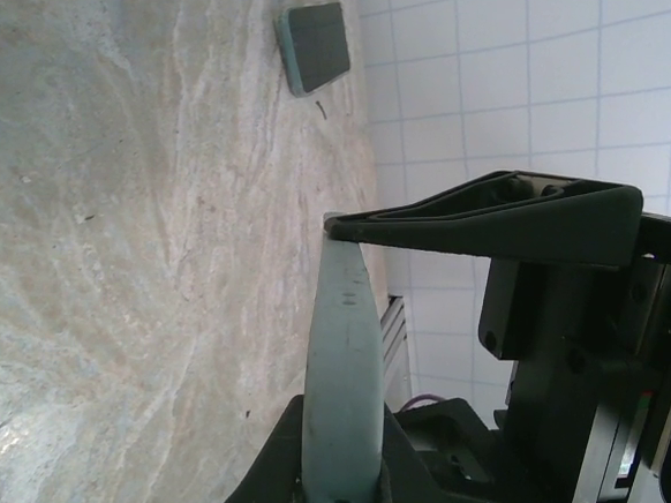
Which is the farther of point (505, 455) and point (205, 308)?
point (205, 308)

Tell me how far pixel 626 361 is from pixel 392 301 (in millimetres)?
625

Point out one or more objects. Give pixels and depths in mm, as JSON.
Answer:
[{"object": "dark teal-edged slab", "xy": [314, 46], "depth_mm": 430}]

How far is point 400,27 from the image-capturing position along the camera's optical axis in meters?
0.63

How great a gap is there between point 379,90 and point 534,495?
614 mm

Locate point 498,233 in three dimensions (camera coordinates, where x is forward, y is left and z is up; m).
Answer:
(0.120, -0.043, 0.005)

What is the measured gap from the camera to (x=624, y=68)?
55.7 cm

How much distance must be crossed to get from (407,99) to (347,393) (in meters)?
0.65

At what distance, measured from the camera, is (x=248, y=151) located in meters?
0.35

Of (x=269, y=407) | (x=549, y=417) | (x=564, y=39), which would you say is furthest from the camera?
(x=564, y=39)

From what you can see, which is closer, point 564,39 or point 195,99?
point 195,99

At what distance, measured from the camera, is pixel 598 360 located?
128 mm

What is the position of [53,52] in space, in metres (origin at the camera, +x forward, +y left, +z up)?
(0.207, 0.130, 0.092)

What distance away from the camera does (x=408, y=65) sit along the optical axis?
644 millimetres

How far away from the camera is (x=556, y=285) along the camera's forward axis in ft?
0.51

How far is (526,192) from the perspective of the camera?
151 mm

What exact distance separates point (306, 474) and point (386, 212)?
92mm

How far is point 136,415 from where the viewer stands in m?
0.25
